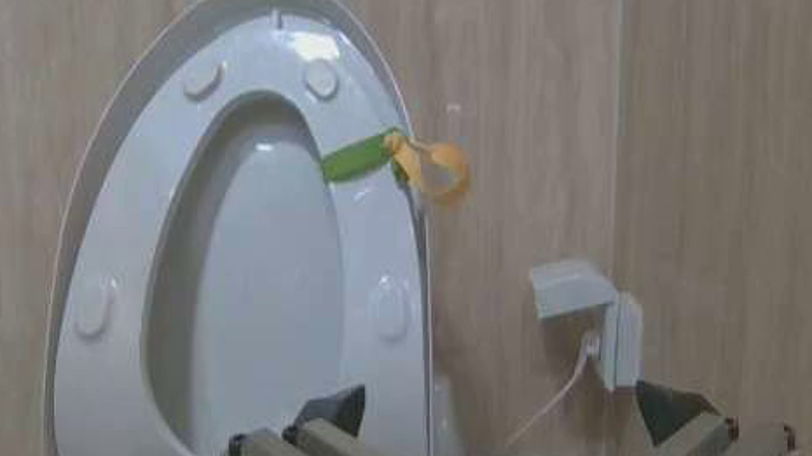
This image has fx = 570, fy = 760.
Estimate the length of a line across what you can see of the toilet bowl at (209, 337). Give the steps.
Actual span: about 39.3 cm
Edges: (53, 290), (429, 404)
Apparent span = sqrt((429 - 53)^2 + (404 - 290)^2) = 393 px
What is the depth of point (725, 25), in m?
0.610
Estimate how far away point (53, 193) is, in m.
0.918
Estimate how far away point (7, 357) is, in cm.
92.9
